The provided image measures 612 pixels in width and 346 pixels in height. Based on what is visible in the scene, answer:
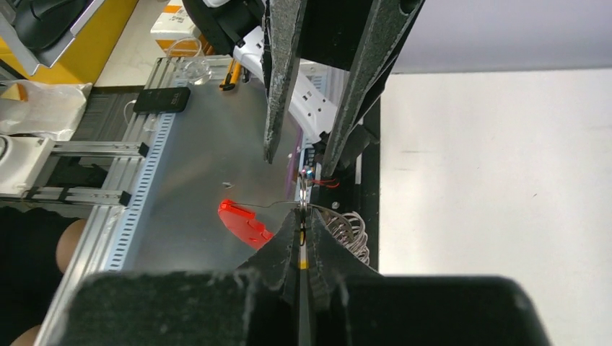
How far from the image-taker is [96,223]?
0.669 meters

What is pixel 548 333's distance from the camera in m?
0.459

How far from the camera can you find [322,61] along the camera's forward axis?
193mm

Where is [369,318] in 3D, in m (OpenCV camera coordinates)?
(0.006, 0.014, 0.030)

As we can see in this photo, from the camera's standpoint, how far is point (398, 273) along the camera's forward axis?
0.527 m

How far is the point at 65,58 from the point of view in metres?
1.799

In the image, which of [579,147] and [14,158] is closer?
[579,147]

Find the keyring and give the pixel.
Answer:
(302, 205)

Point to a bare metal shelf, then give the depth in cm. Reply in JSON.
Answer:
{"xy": [195, 145], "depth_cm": 71.9}

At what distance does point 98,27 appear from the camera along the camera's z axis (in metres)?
1.996

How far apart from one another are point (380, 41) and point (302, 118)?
0.391 m

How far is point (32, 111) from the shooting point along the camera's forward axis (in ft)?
6.354

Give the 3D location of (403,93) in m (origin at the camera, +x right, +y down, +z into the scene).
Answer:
(0.214, -0.183, 0.690)

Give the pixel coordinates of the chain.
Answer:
(351,226)

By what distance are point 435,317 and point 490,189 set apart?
0.626 metres

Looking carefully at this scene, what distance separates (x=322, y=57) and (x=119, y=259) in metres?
0.631

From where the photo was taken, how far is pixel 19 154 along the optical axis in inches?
27.65

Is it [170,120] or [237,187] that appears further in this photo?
[170,120]

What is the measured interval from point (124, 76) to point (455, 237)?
7.075 ft

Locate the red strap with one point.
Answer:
[244,220]

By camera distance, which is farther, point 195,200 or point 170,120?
point 170,120
